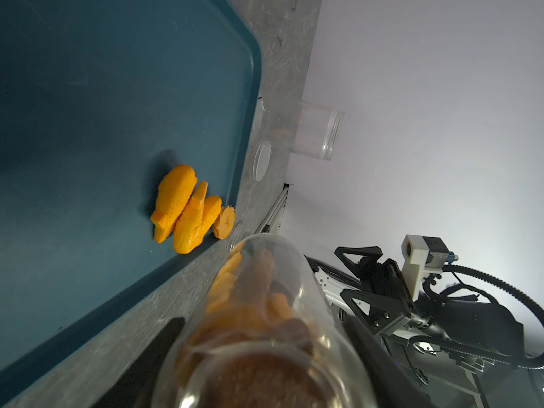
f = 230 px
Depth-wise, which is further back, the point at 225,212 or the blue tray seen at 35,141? The point at 225,212
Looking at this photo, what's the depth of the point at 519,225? 25.6 in
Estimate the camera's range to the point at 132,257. 6.4 in
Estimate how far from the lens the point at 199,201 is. 7.5 in
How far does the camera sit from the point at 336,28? 22.3 in
